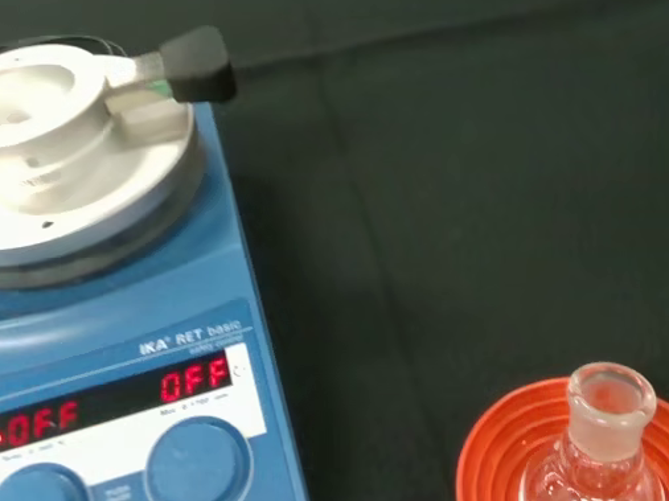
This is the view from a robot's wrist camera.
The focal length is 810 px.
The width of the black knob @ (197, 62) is 3.0 centimetres.
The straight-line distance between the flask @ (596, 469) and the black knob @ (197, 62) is 24.4 centimetres.
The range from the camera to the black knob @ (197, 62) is 37.4 centimetres.
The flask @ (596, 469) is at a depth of 26.4 centimetres.
